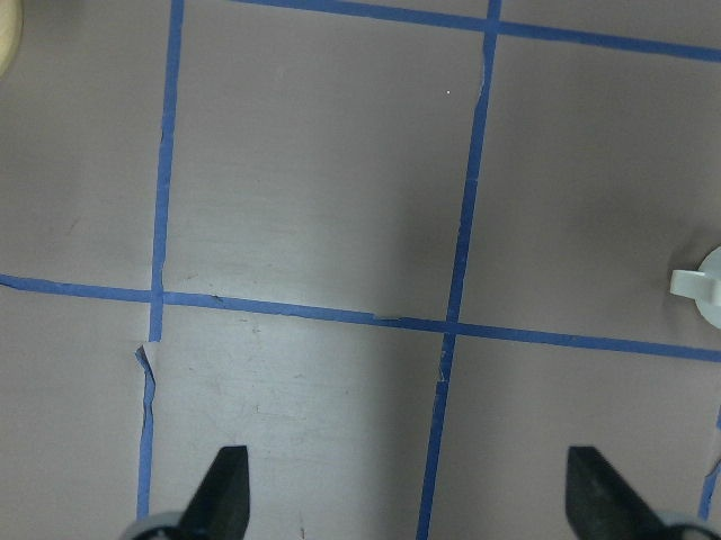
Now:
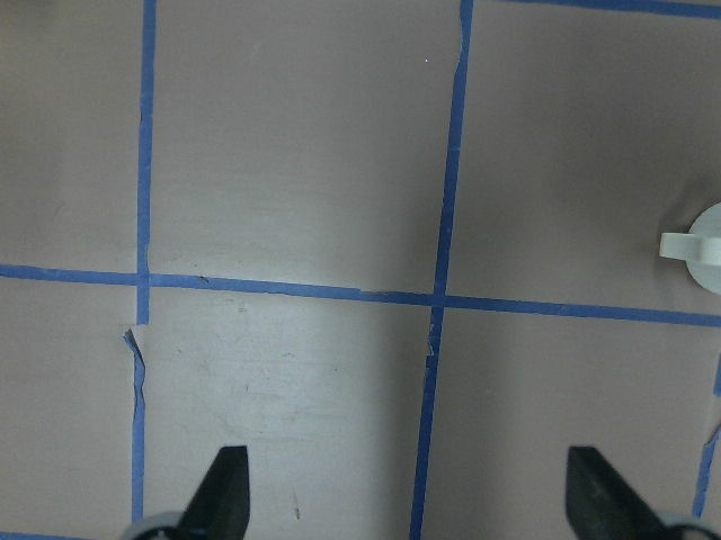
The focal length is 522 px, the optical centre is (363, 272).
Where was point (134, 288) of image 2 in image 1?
[148, 305]
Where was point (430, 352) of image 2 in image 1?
[441, 378]
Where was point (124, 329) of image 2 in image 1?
[136, 345]
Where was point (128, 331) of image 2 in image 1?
[140, 347]
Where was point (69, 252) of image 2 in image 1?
[84, 267]
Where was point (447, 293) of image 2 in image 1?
[460, 320]
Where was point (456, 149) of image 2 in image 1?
[475, 179]
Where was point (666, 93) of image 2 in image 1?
[682, 133]
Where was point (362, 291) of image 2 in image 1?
[376, 316]
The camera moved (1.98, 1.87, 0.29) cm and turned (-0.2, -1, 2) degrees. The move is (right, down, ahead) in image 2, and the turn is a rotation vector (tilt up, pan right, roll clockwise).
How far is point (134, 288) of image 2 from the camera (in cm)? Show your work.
In image 1: (148, 305)
Lens distortion: small
Corrected for the turn = (148, 305) rotated by (0.2, 1, -2) degrees = (160, 310)
Parallax in x = 160 - 134 = 26 px
Pixels from centre = 160 - 363 = -203 px
Depth = (focal length * move right - pixels from centre * move ahead) / parallax = (522 * 1.98 - (-203) * 0.29) / 26 = (1033.56 - (-58.87)) / 26 = 1092.43 / 26 = 42.0 cm
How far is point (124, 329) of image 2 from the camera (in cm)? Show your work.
In image 1: (136, 345)
Lens distortion: small
Corrected for the turn = (136, 345) rotated by (0.2, 1, -2) degrees = (149, 350)
Parallax in x = 149 - 124 = 25 px
Pixels from centre = 149 - 363 = -214 px
Depth = (focal length * move right - pixels from centre * move ahead) / parallax = (522 * 1.98 - (-214) * 0.29) / 25 = (1033.56 - (-62.06)) / 25 = 1095.62 / 25 = 43.8 cm
